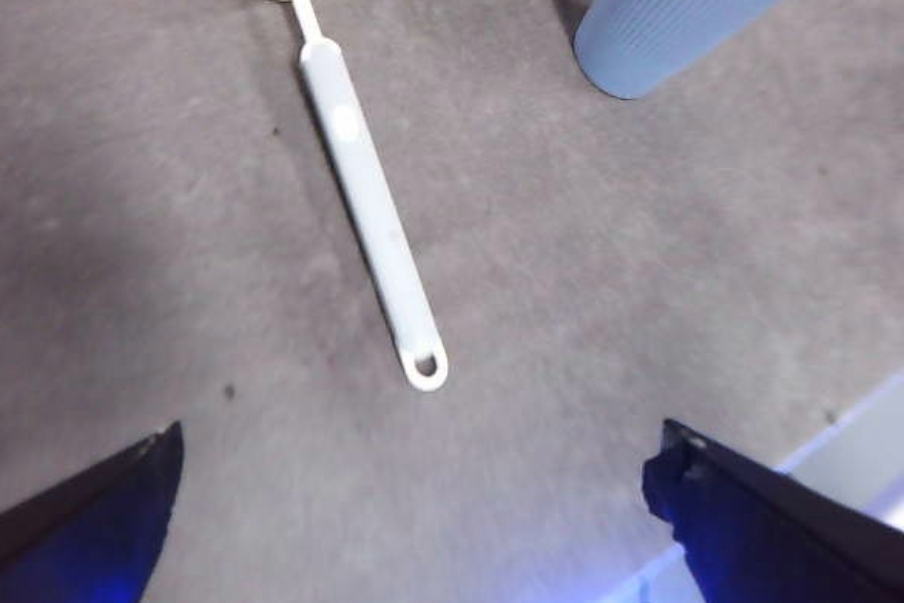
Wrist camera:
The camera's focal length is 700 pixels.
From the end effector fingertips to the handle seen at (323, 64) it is 23.4 cm.
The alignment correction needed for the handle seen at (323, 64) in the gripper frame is 4.5 cm to the left and 6.3 cm up.
